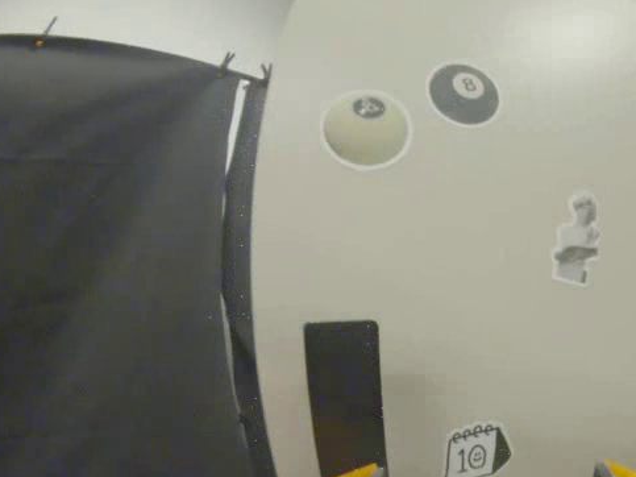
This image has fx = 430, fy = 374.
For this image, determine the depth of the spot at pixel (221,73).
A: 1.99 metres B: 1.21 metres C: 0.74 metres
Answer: B
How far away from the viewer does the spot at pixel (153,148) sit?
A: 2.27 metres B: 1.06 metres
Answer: B
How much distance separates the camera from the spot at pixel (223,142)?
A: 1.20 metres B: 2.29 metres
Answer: A
